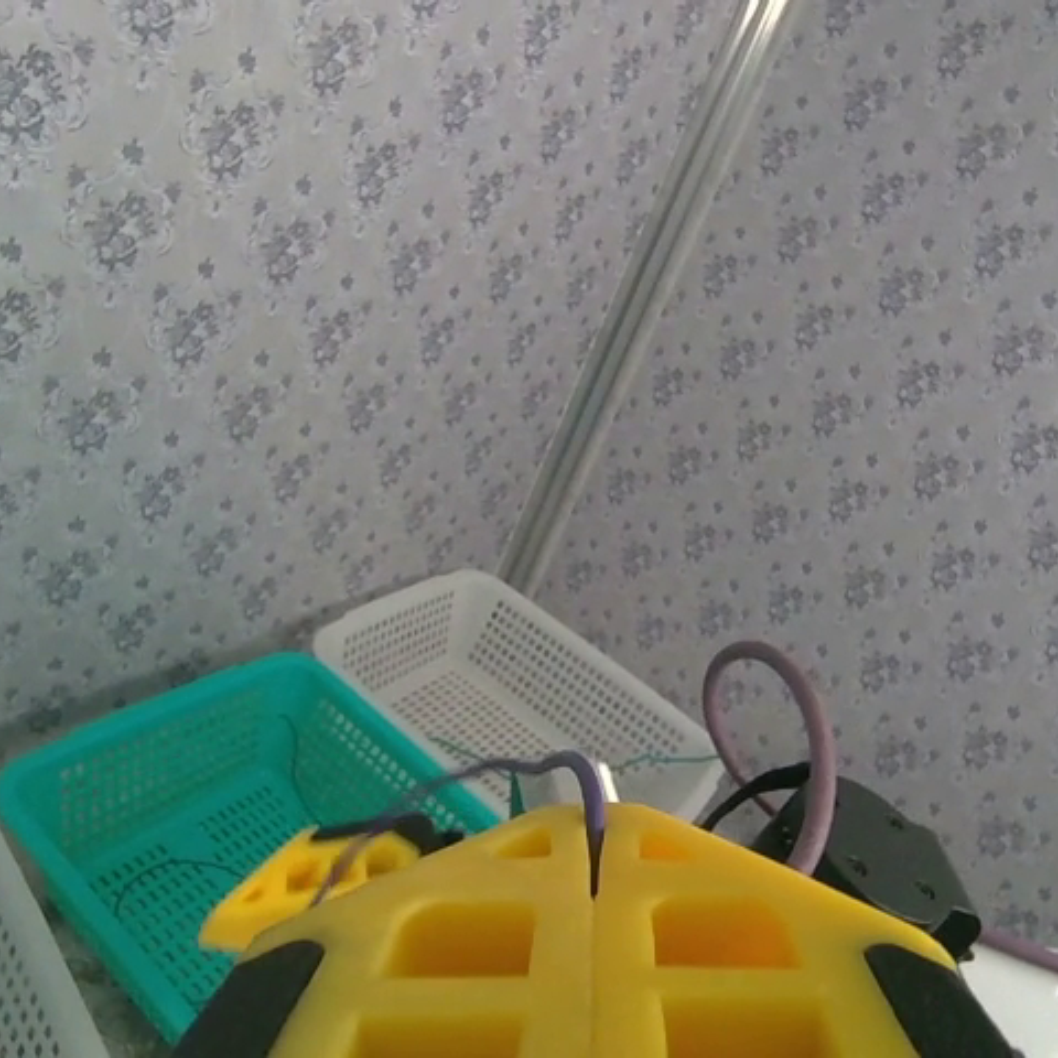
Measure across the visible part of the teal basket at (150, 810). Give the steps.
Real size ≈ 26.7 cm
Opposite edges: (71, 923), (325, 668)
Apparent size = √((325 - 71)² + (923 - 668)²) = 360 px
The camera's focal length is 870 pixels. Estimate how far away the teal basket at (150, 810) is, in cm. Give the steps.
Distance = focal length · real size / apparent size = 870 · 26.7 / 360 = 64.5 cm
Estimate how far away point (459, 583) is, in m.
0.932
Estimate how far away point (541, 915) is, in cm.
6.9
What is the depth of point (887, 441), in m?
0.818
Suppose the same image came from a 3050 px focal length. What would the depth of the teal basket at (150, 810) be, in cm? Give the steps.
Distance = focal length · real size / apparent size = 3050 · 26.7 / 360 = 226.2 cm
